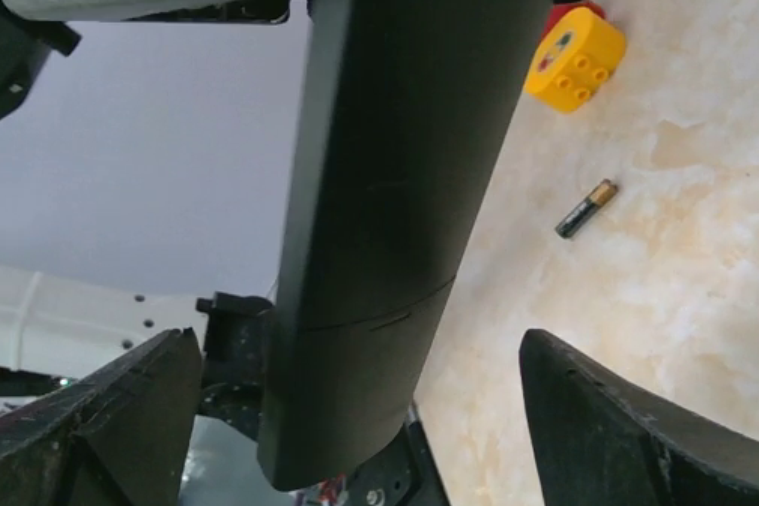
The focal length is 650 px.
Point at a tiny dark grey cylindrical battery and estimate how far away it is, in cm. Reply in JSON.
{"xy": [604, 189], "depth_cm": 37.1}
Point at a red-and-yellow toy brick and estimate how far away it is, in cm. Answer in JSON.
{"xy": [582, 45], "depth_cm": 39.5}
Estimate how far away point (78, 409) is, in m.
0.095
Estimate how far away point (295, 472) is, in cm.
14.3
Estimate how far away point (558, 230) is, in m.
0.391
